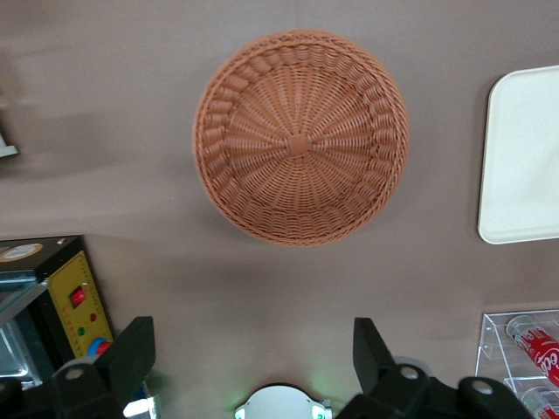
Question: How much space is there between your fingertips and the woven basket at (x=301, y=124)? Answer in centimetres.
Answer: roughly 37.5 centimetres

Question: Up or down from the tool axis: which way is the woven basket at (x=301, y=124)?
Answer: up

